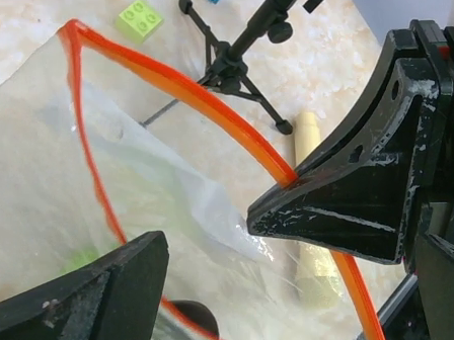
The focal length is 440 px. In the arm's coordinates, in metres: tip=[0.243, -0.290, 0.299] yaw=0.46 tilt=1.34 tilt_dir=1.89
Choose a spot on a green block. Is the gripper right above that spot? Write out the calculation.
Green block: pixel (139, 19)
Where the gripper would land: (107, 329)
Offset right in the picture ~ -0.028 m (as if seen from straight overhead; perspective puts the point's pixel right of the landing spot)
Offset up in the picture ~ 0.304 m
Picture right, in the arm's axes = (cos(yaw), sin(yaw)) = (cos(0.46), sin(0.46)) = (0.896, 0.444)
Picture up, in the arm's axes = (-sin(yaw), cos(yaw)) = (-0.444, 0.896)
Move = offset right * picture right + offset up * picture up = -0.028 * (0.896, 0.444) + 0.304 * (-0.444, 0.896) = (-0.160, 0.260) m
Target = tip + move = (0.243, -0.290) + (-0.160, 0.260) = (0.083, -0.030) m
Distance to move = sqrt((-0.160)**2 + 0.260**2) = 0.305 m
Lined up (within 0.02 m)? 0.305 >= 0.02, so no
